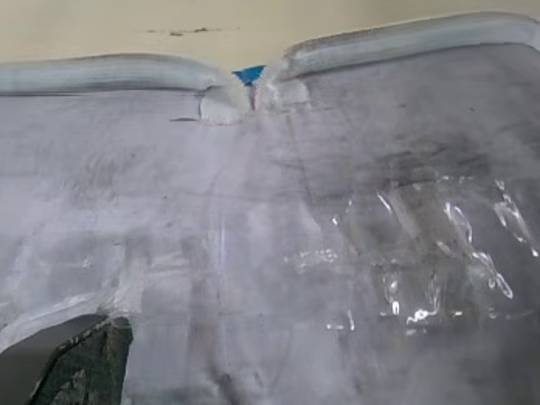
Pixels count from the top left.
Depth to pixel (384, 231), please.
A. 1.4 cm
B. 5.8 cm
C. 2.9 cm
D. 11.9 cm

D. 11.9 cm

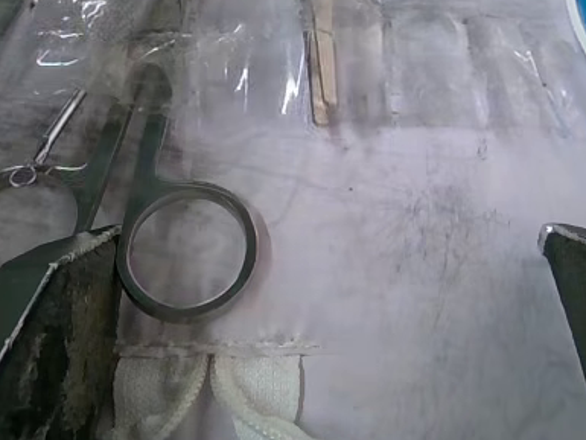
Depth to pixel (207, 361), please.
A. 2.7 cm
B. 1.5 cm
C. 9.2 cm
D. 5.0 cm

C. 9.2 cm

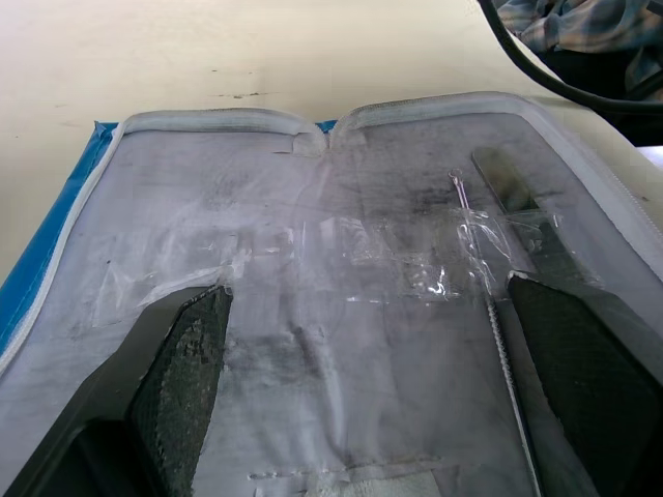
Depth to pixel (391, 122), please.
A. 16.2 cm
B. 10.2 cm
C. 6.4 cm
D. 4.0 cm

A. 16.2 cm

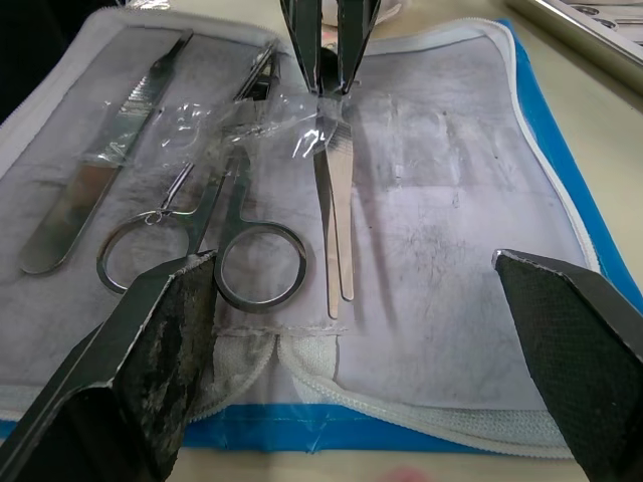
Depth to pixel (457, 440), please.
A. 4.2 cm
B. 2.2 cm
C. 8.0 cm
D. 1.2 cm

C. 8.0 cm

